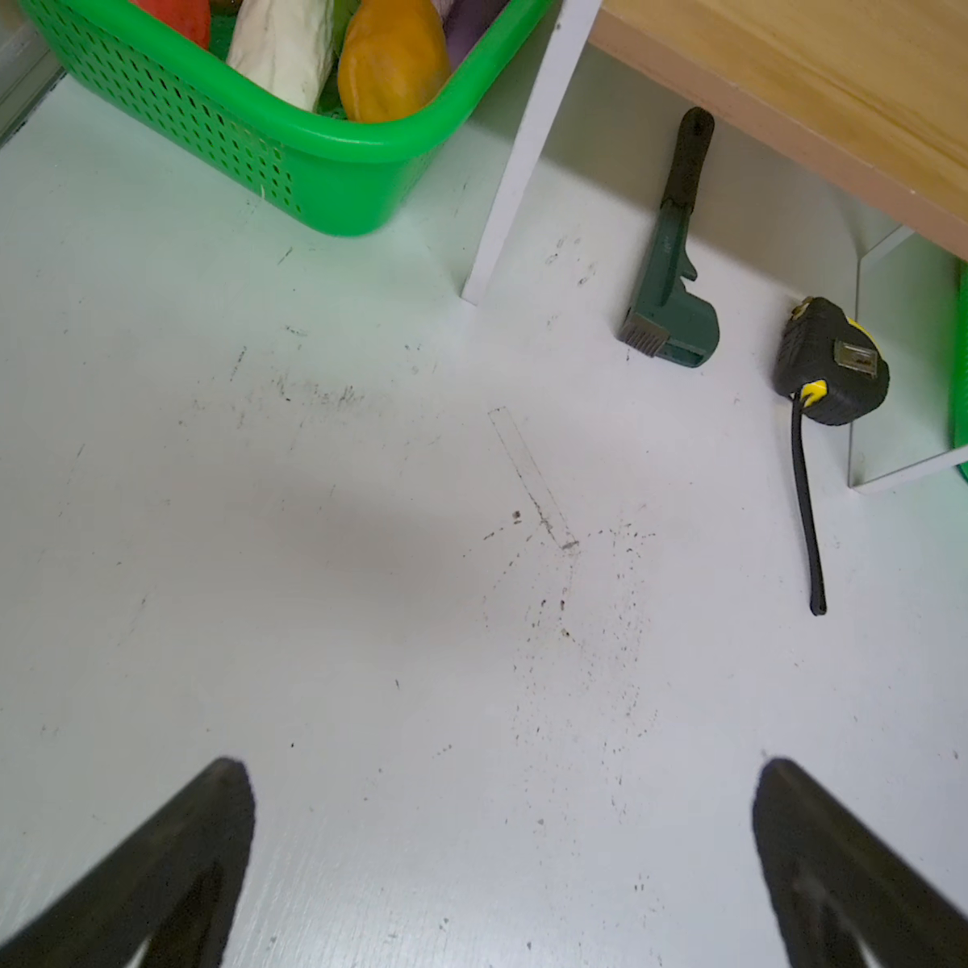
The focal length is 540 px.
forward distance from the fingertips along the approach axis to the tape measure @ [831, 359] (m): 0.285
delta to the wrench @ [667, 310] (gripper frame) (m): right: 0.106 / up: 0.027 / forward: 0.289
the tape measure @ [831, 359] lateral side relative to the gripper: right
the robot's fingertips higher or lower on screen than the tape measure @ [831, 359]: lower
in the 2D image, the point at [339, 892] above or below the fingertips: below
